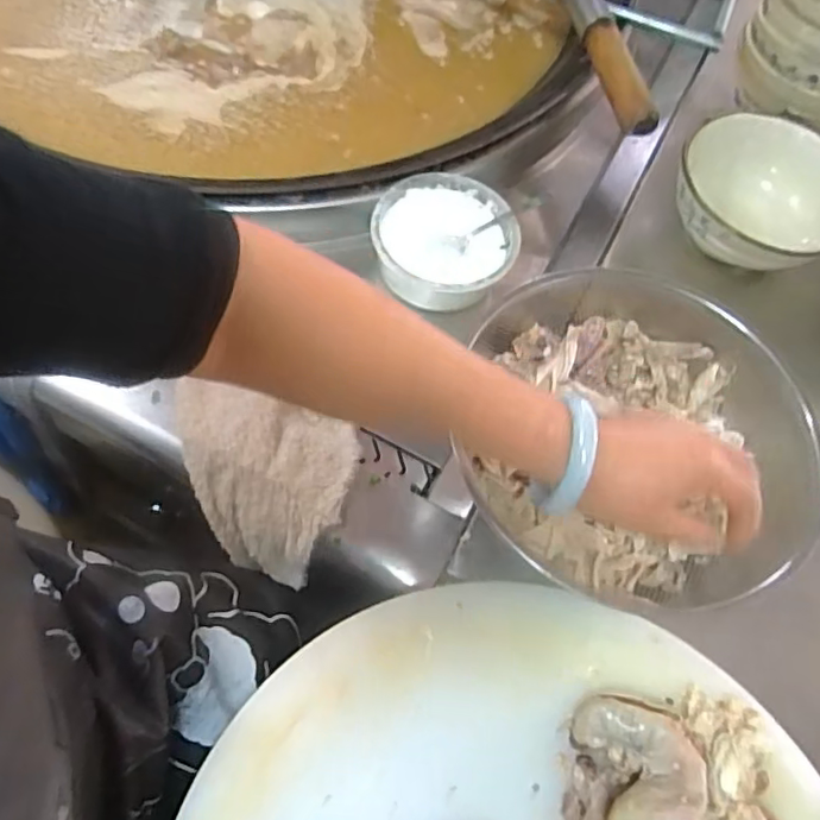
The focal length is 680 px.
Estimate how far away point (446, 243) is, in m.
0.639
